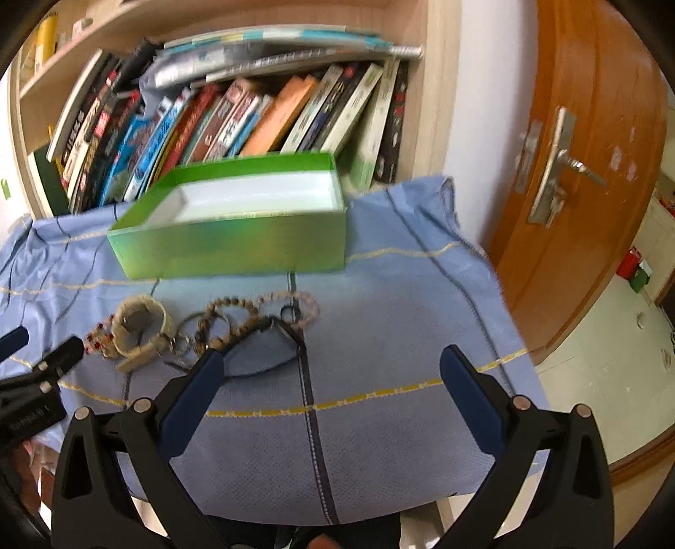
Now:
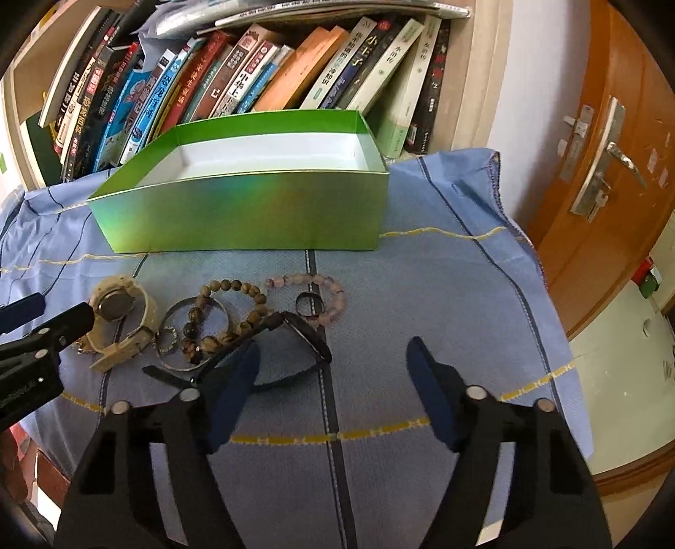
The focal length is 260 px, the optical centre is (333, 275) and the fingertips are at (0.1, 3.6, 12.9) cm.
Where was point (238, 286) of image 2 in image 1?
[236, 302]
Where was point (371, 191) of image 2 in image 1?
[334, 225]
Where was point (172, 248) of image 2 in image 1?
[180, 274]
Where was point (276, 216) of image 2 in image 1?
[262, 248]
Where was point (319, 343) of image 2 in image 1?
[298, 340]
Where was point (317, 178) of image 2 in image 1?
[292, 218]
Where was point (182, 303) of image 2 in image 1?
[192, 316]
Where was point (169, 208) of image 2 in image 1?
[175, 244]
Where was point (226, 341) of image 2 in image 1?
[228, 340]
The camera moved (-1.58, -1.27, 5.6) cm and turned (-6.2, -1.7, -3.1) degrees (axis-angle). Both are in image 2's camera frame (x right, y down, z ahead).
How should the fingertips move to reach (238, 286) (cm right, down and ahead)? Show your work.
Match in image 1: (236, 302)
Lens distortion: small
Without the rotation = (236, 302) rotated by (6.2, 1.7, 3.1) degrees = (245, 269)
Shift in y = 269 − 286 = -17 px
Pixels from centre = 269 − 275 = -6 px
Depth = (focal length × move down − pixels from centre × move ahead) ÷ shift = (260 × (-1.27) − (-6) × 5.6) ÷ (-17) = (-330.2 − (-33.6)) ÷ (-17) = -296.6 ÷ (-17) = 17.4 cm
Right of the camera ≈ -6.7 cm
Down from the camera ≈ 0.8 cm
Offset = (right, down, depth) − fingertips = (-6.7, 0.8, 17.4) − (0.1, 3.6, 12.9) = (-6.8, -2.8, 4.5) cm
Between the fingers? no
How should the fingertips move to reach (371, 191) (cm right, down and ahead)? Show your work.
Match in image 1: (334, 225)
Lens distortion: small
Without the rotation = (334, 225) rotated by (6.2, 1.7, 3.1) degrees = (345, 195)
Shift in x = 345 − 371 = -26 px
Pixels from centre = 345 − 333 = 12 px
Depth = (focal length × move right − pixels from centre × move ahead) ÷ shift = (260 × (-1.58) − 12 × 5.6) ÷ (-26) = (-410.8 − 67.2) ÷ (-26) = -478 ÷ (-26) = 18.4 cm
Right of the camera ≈ 2.8 cm
Down from the camera ≈ -6.2 cm
Offset = (right, down, depth) − fingertips = (2.8, -6.2, 18.4) − (0.1, 3.6, 12.9) = (2.7, -9.8, 5.5) cm
Between the fingers? no
